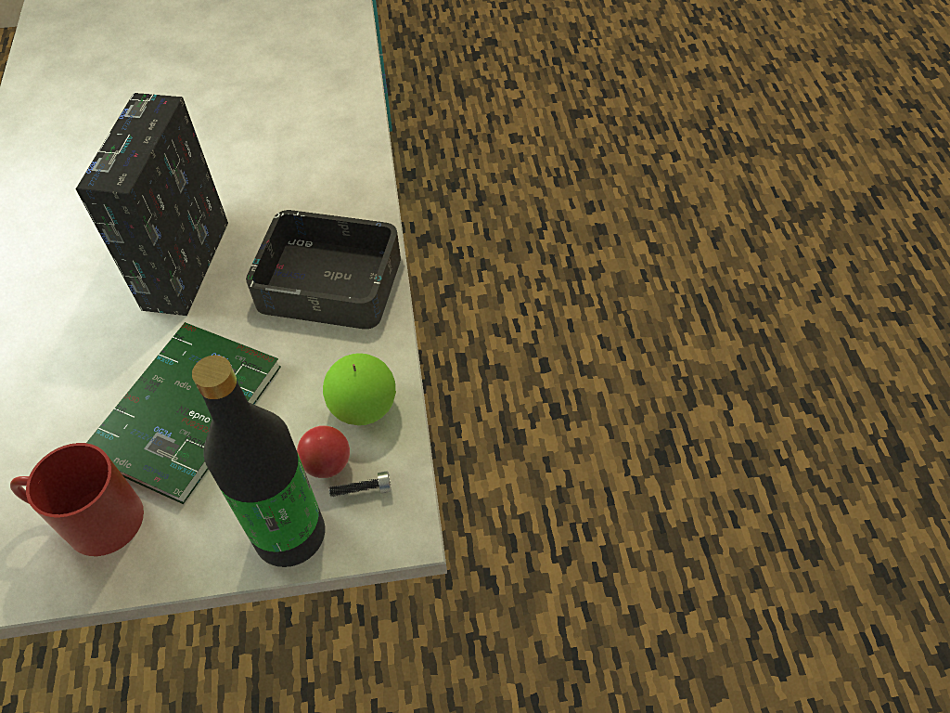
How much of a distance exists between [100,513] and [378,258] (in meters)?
0.465

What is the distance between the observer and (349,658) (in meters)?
1.760

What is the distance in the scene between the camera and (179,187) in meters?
1.022

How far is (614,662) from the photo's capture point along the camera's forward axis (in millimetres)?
1744

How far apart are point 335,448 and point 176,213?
1.169 ft

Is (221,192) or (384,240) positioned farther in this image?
(221,192)

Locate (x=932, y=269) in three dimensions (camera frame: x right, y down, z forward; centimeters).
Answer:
(123.6, -23.4, 232.5)

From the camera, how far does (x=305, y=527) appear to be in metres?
0.846

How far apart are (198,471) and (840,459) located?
61.68 inches

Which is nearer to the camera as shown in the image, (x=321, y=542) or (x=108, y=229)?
(x=321, y=542)

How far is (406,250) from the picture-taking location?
241.0cm

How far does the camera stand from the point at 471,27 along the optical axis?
301.3cm

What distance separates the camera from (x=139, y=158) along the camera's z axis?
943 millimetres

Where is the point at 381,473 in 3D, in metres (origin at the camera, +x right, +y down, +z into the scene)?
(-0.100, 0.125, 0.924)

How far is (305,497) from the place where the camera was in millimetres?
821

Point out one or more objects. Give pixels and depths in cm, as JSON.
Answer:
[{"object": "book", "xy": [175, 412], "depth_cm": 97.9}, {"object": "bottle", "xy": [258, 469], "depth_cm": 73.2}]

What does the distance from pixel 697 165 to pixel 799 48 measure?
70.6cm

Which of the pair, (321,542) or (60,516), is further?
(321,542)
